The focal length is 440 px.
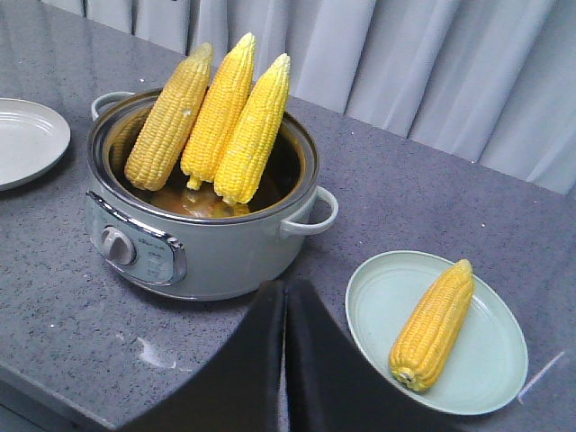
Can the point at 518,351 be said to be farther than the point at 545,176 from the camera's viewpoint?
No

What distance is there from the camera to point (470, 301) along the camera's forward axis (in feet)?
1.620

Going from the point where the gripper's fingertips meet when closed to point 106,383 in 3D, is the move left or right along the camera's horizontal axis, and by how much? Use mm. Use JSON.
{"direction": "left", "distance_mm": 162}

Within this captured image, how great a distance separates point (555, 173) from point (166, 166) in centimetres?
63.4

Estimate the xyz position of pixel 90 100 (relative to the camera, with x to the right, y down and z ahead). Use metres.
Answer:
(-0.318, -0.166, 0.727)

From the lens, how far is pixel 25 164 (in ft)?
1.908

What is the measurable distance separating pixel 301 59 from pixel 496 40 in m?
0.321

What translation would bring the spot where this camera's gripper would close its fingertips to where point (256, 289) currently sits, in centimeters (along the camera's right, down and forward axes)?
(-3.3, 6.3, 35.5)

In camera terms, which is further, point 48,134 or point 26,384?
point 48,134

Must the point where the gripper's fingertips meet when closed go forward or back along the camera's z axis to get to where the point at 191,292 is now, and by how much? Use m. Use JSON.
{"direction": "forward", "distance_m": 0.317}

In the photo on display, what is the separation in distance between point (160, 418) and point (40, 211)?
0.551 meters

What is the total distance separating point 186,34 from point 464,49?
519 mm

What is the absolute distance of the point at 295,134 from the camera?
51.9cm

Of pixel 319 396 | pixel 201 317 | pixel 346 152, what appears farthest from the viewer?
pixel 346 152

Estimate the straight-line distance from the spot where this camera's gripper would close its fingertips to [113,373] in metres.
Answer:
0.354

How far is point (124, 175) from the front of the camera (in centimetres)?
49.4

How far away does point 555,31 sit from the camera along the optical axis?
24.80 inches

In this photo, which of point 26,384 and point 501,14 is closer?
point 26,384

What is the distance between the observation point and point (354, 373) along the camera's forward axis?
0.244 ft

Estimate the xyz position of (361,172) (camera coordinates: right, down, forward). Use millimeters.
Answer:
(120, -48, 713)

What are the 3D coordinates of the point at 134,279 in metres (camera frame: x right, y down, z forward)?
(-0.151, 0.076, 0.444)

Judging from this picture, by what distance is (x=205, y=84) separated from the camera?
506 millimetres

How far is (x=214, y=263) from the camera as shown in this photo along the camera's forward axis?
41.5cm

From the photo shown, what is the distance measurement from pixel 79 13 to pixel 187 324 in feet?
2.627

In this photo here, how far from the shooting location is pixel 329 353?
8.1 cm

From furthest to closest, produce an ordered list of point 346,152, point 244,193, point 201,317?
point 346,152, point 244,193, point 201,317

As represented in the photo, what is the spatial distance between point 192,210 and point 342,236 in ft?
0.657
